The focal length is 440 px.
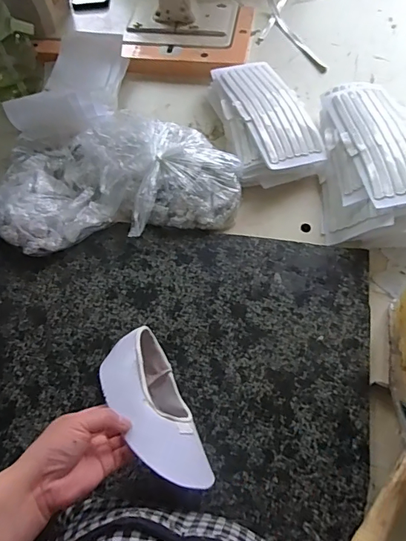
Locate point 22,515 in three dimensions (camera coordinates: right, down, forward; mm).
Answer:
(-152, 205, 360)

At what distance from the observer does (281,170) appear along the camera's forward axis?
65.5 centimetres

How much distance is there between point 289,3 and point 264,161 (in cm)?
43.8

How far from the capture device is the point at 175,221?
63.8 cm

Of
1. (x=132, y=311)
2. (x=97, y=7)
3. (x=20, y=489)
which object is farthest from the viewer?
(x=97, y=7)

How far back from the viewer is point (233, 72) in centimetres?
75.0

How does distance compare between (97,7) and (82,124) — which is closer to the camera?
(82,124)

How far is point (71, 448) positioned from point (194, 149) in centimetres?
43.9

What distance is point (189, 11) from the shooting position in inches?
32.24

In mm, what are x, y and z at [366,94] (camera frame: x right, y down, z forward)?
(254, -274, 692)

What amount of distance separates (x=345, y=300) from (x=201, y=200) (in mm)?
243

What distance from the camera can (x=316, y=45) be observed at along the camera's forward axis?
32.92 inches

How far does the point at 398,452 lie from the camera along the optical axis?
1.742ft

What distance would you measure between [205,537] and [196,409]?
6.75 inches

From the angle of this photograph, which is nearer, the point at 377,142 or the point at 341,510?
the point at 341,510

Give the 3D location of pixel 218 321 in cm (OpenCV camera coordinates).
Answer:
(2.0, 6.8, 59.0)

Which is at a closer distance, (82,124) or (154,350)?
(154,350)

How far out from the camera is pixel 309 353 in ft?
1.866

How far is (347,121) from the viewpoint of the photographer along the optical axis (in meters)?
0.671

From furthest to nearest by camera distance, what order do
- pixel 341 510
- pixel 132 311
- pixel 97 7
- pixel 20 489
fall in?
pixel 97 7 → pixel 132 311 → pixel 341 510 → pixel 20 489

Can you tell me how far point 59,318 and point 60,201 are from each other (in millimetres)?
178

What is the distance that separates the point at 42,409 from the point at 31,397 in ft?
0.073

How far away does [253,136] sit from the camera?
0.675m
